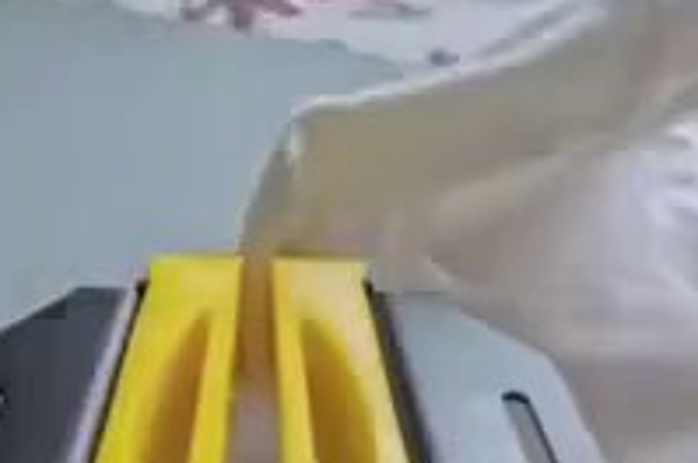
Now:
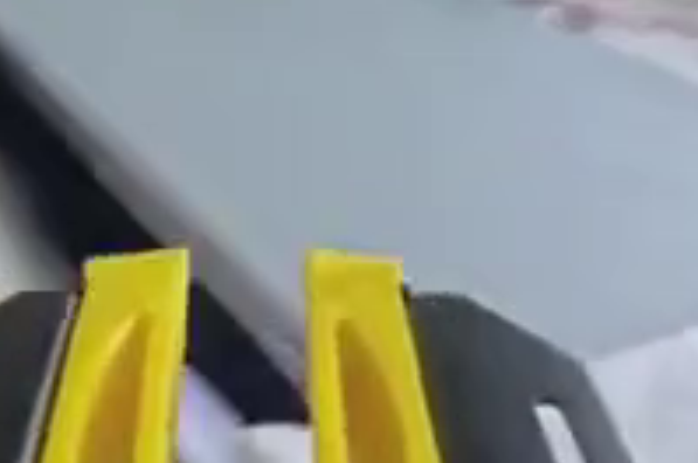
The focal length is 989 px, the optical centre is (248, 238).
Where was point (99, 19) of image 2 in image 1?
out of view
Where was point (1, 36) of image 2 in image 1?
out of view
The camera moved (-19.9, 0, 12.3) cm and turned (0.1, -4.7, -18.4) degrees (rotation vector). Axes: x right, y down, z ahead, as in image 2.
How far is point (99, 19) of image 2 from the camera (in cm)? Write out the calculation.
In image 1: out of view, so can't triangulate
Depth by eye ≈ 90.7 cm
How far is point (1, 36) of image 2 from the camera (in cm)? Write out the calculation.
In image 1: out of view, so can't triangulate
Depth by eye ≈ 83.8 cm
